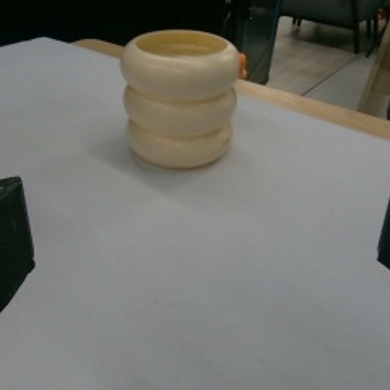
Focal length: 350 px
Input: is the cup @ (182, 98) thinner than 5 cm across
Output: no
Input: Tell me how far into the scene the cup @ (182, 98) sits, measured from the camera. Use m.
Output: 0.281 m
